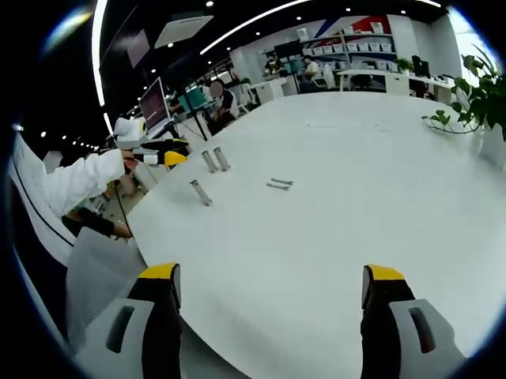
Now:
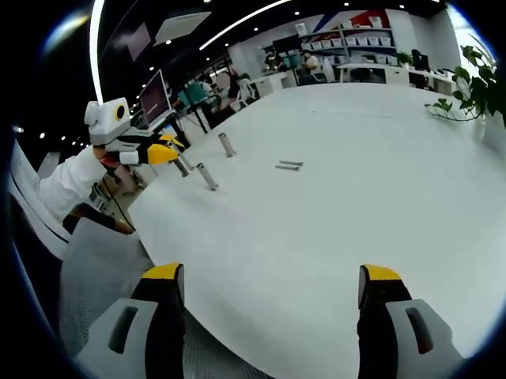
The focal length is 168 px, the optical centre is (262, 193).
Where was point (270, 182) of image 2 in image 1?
[260, 201]
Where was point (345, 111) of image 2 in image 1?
[339, 125]
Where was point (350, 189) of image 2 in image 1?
[335, 211]
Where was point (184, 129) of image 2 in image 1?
[183, 135]
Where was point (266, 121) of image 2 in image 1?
[262, 133]
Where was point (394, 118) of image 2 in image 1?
[388, 132]
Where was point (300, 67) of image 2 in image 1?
[301, 73]
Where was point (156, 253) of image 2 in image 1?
[154, 263]
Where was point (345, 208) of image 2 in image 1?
[328, 230]
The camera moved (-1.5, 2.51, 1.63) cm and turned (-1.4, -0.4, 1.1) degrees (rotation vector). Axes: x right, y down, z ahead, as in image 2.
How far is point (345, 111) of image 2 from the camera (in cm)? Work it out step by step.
Same point in image 1: (339, 125)
Lens distortion: too large to triangulate
Depth ≈ 42.3 cm
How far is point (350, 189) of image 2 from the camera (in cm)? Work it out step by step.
Same point in image 1: (335, 211)
Lens distortion: too large to triangulate
Depth ≈ 21.9 cm
